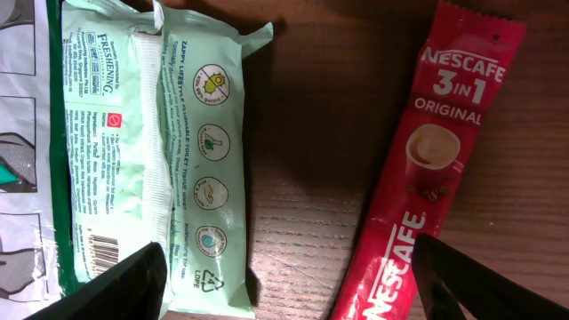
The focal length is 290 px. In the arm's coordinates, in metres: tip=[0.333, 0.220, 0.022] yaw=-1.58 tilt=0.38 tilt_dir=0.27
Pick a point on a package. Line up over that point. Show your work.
Package: pixel (473, 43)
Going straight down, the gripper lands at: (289, 233)
Gap right in the picture ≈ 0.066 m
Gap up in the picture ≈ 0.077 m
Picture right, in the arm's axes = (cos(yaw), sin(yaw)) = (cos(-1.58), sin(-1.58)) = (-0.009, -1.000)
Picture up, in the arm's axes = (-sin(yaw), cos(yaw)) = (1.000, -0.009)
Move = gap right · picture right + gap up · picture up = 0.066 · (-0.009, -1.000) + 0.077 · (1.000, -0.009) = (0.076, -0.067) m
New position = tip + move = (0.333, 0.220) + (0.076, -0.067) = (0.409, 0.153) m
Distance to move = √(0.076² + (-0.067)²) = 0.101 m
Lined up before moving (within 0.02 m)? 0.101 ≥ 0.02, so no
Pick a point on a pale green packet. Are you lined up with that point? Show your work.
Pale green packet: pixel (121, 189)
Going straight down, the gripper lands at: (289, 233)
Gap right in the picture ≈ -0.063 m
Gap up in the picture ≈ 0.021 m
Picture right, in the arm's axes = (cos(yaw), sin(yaw)) = (cos(-1.58), sin(-1.58)) = (-0.009, -1.000)
Picture up, in the arm's axes = (-sin(yaw), cos(yaw)) = (1.000, -0.009)
Move = gap right · picture right + gap up · picture up = -0.063 · (-0.009, -1.000) + 0.021 · (1.000, -0.009) = (0.022, 0.063) m
New position = tip + move = (0.333, 0.220) + (0.022, 0.063) = (0.355, 0.283) m
Distance to move = √(0.022² + 0.063²) = 0.067 m
Lined up (within 0.02 m)? 0.067 ≥ 0.02, so no
